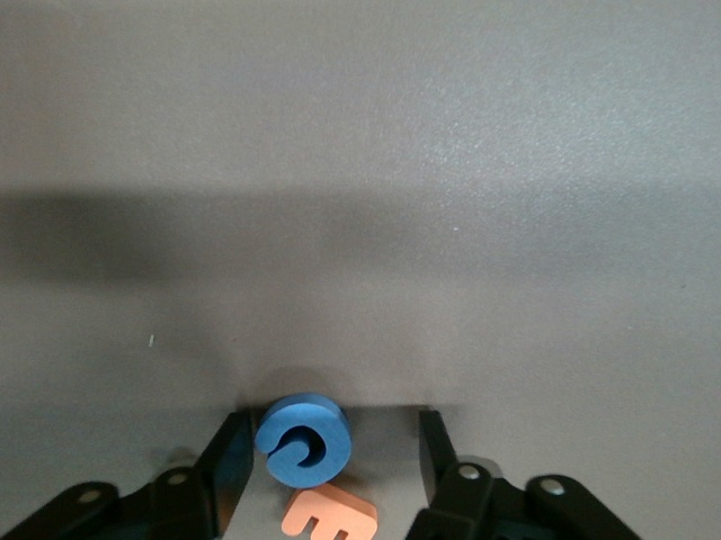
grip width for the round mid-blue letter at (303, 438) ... 3.0 centimetres
